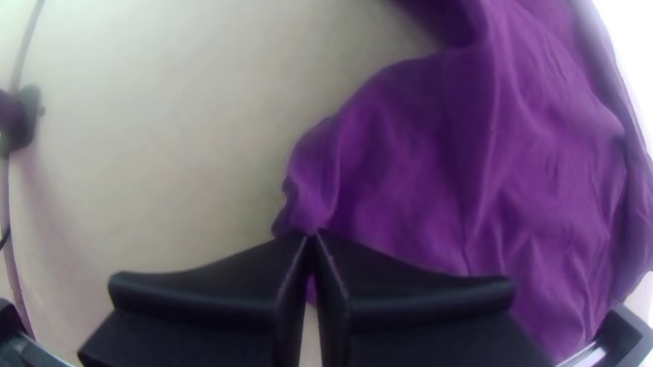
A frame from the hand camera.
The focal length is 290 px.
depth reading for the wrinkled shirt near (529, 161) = 143 mm
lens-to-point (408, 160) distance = 129 mm
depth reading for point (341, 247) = 80 mm
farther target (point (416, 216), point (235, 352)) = point (416, 216)
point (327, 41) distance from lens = 142 mm
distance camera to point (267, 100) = 134 mm
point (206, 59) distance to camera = 132 mm
